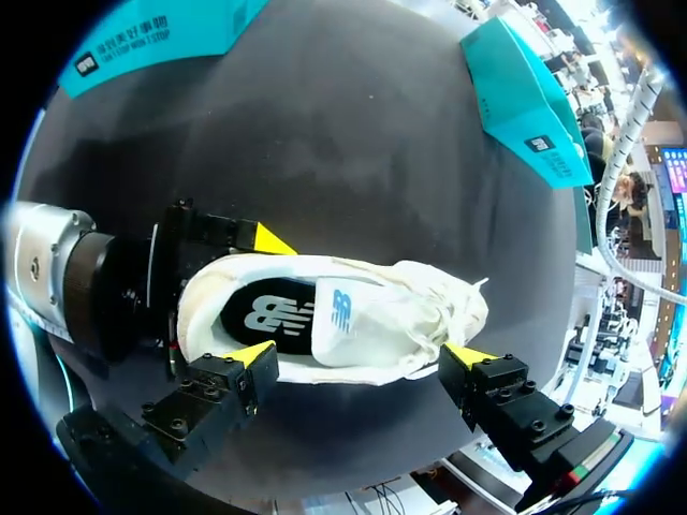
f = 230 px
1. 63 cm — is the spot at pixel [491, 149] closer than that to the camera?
Yes.
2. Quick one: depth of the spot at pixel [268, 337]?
16 cm.
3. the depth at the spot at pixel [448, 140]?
27 cm.
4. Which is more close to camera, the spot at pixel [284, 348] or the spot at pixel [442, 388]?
The spot at pixel [284, 348].
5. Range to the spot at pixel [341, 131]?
21 cm.
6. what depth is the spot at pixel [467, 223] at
28 cm.
